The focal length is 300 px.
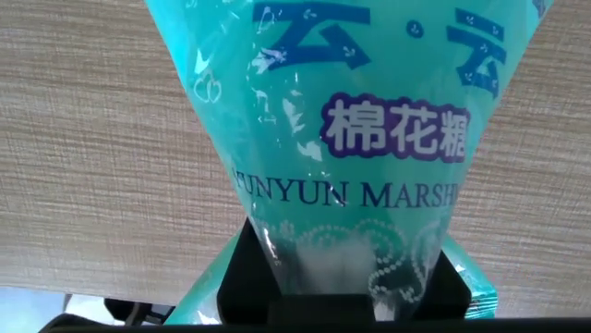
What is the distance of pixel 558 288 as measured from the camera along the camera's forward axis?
0.173 meters

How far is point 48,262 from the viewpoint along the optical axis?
0.194 metres

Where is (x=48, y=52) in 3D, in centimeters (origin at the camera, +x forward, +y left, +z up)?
(15.1, 12.3, 5.7)

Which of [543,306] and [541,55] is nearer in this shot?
[541,55]

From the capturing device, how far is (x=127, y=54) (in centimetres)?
14.8

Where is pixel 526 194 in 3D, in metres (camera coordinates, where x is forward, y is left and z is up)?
(0.157, -0.123, -0.016)

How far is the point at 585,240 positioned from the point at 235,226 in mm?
194

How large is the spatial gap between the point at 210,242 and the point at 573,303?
218mm

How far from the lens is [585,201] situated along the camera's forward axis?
0.511ft

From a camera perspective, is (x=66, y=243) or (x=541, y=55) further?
(x=66, y=243)

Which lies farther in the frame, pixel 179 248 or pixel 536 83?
pixel 179 248

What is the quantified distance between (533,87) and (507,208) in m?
0.063

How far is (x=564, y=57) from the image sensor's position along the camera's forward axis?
0.445 ft

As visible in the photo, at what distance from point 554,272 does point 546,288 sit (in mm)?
11

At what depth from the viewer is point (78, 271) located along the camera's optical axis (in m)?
0.195

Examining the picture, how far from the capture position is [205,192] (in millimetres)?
170

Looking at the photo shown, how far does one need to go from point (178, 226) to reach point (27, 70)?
11.2 centimetres

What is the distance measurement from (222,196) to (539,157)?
167 millimetres

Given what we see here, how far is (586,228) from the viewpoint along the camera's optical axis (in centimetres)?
16.0

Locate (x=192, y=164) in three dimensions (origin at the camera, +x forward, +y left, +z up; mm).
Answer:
(164, 55, 0)

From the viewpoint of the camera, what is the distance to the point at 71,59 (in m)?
0.151
